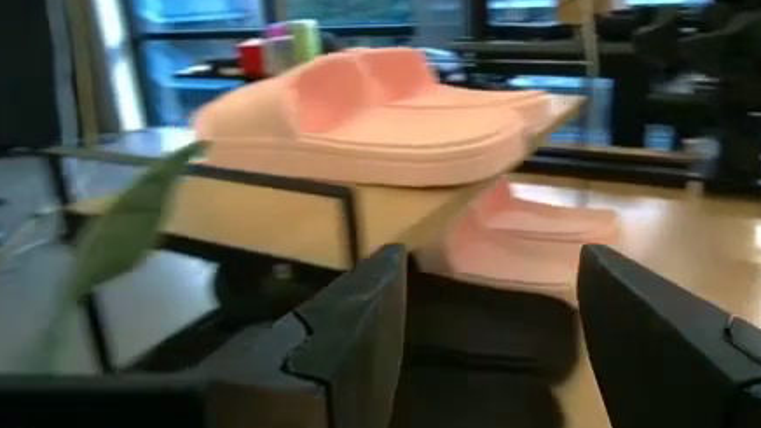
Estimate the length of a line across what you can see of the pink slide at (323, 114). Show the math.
True span ≈ 20.2 cm
Edge pixels: (212, 102), (522, 137)
Span in the image = √((522 − 212)² + (137 − 102)²) = 312 px
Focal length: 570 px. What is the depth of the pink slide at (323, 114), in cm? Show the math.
Depth = focal length × true span ÷ span in the image = 570 × 20.2 ÷ 312 = 36.9 cm
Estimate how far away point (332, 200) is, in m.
0.25
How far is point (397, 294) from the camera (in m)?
0.09
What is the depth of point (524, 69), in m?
1.18
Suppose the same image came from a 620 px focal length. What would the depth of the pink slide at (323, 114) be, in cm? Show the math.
Depth = focal length × true span ÷ span in the image = 620 × 20.2 ÷ 312 = 40.1 cm
